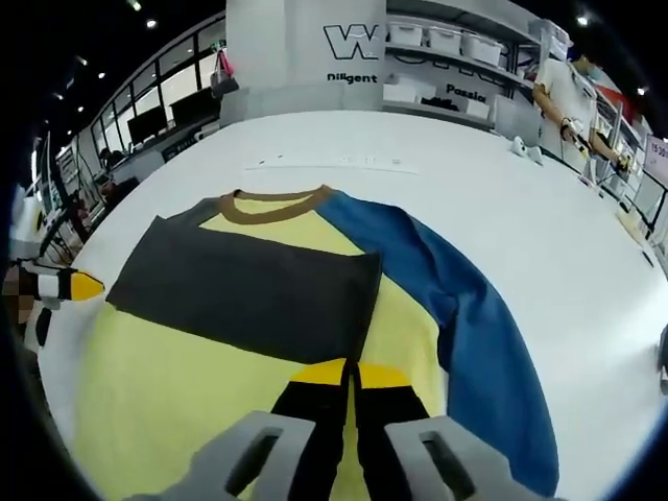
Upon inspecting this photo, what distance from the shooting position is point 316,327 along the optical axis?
0.431 ft

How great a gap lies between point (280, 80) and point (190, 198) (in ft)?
7.617

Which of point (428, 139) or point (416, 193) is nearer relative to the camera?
point (416, 193)

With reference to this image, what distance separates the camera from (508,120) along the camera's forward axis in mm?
1152

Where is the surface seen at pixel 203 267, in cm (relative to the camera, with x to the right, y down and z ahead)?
(-12.6, 0.5, 16.5)

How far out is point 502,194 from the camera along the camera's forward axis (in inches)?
10.66

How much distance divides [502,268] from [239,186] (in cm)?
34.5

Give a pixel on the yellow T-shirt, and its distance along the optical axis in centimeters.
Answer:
(209,355), 11.8 centimeters

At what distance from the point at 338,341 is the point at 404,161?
312mm

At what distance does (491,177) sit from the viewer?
0.310 m

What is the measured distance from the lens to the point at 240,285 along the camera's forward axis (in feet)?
0.501

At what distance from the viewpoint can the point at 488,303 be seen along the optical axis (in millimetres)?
128

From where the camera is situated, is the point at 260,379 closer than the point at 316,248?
Yes

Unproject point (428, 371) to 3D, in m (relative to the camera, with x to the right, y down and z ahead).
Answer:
(0.047, 0.063, 0.110)

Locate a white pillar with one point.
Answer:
[303,52]

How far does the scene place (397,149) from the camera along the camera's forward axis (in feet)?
1.223

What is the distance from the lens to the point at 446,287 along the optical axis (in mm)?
148

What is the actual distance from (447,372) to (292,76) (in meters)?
2.652

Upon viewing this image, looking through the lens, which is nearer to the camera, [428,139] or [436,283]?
[436,283]
